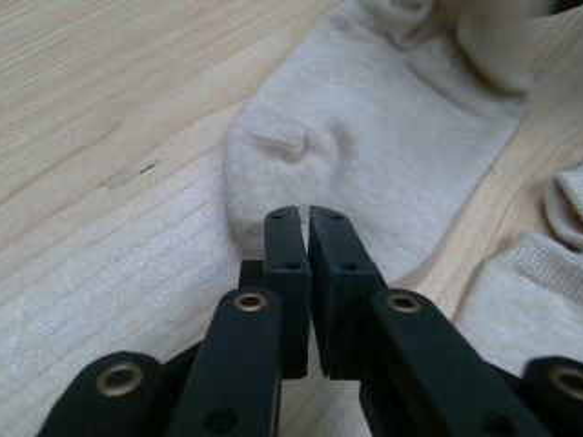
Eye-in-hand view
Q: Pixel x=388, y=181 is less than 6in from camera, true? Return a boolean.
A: true
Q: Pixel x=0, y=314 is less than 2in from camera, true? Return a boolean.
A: false
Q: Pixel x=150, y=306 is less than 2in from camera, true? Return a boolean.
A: false
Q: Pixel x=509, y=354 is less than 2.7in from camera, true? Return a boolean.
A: false
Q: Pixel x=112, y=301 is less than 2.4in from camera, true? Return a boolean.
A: false
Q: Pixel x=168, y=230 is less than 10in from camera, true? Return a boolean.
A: true
